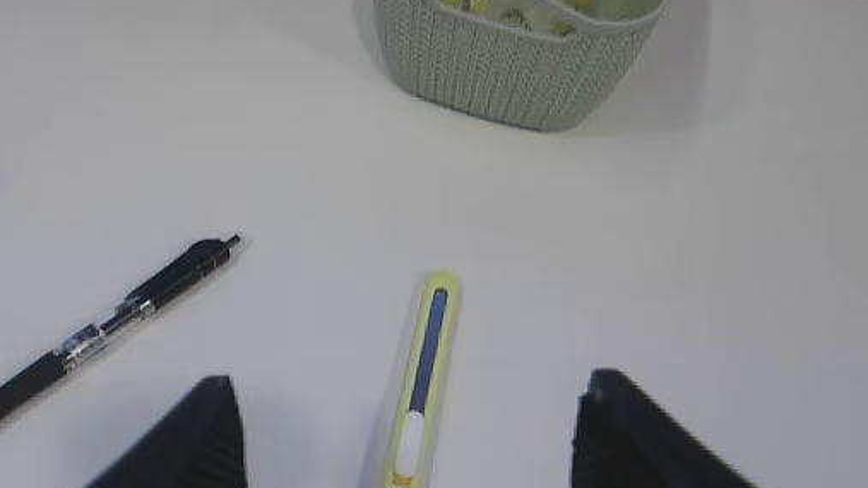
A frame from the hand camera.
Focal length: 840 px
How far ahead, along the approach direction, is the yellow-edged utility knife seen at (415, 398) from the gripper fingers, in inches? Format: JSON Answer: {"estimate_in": 7.6}
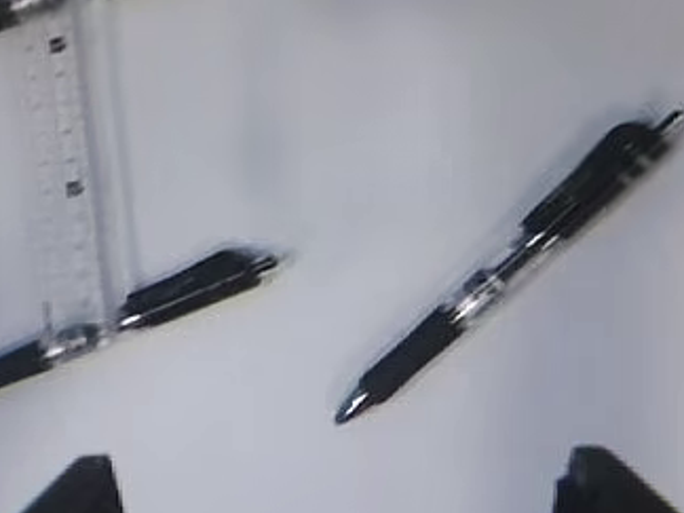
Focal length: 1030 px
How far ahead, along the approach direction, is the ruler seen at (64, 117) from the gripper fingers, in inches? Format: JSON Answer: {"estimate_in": 10.2}
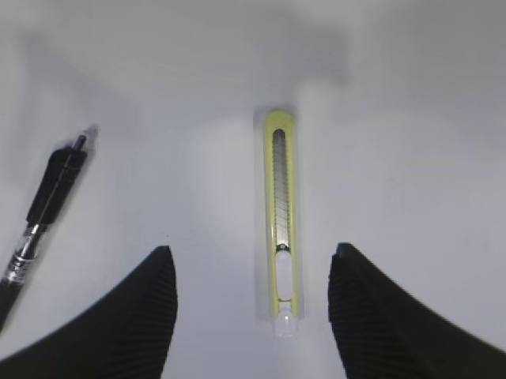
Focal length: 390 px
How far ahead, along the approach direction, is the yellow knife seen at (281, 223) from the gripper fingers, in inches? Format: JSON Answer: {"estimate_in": 3.1}
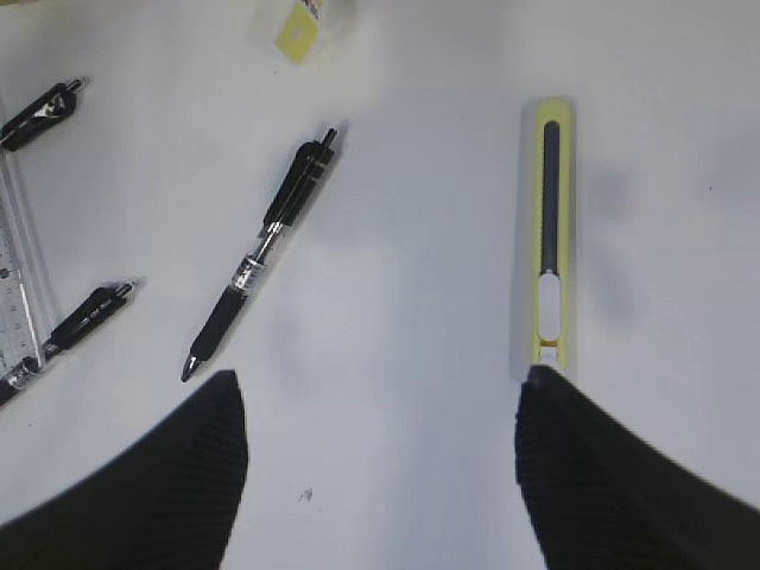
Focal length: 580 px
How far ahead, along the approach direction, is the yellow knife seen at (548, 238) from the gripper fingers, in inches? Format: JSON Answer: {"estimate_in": 5.1}
